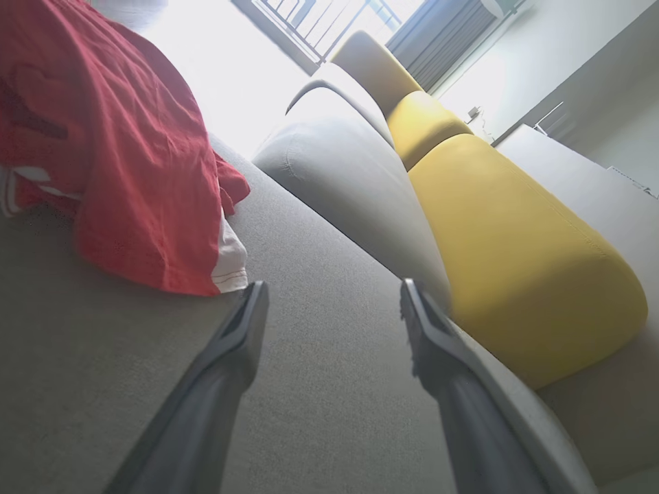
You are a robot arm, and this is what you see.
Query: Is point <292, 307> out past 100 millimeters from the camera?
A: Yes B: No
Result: A
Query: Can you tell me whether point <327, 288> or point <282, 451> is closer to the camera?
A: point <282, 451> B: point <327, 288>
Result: A
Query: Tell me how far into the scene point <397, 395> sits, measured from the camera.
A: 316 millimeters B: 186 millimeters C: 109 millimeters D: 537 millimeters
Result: A
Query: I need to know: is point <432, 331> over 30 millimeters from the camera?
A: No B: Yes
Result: B
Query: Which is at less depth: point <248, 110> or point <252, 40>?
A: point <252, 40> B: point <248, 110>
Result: B
